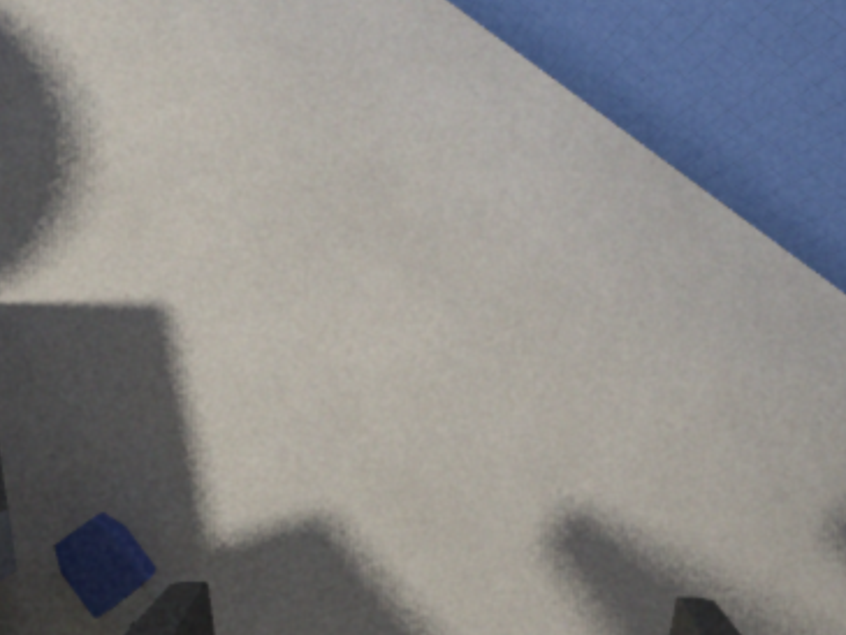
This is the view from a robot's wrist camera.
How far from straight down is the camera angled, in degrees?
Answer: 15
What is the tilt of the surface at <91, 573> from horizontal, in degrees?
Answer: 0
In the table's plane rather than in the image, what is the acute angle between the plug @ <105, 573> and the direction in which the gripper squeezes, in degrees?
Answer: 50
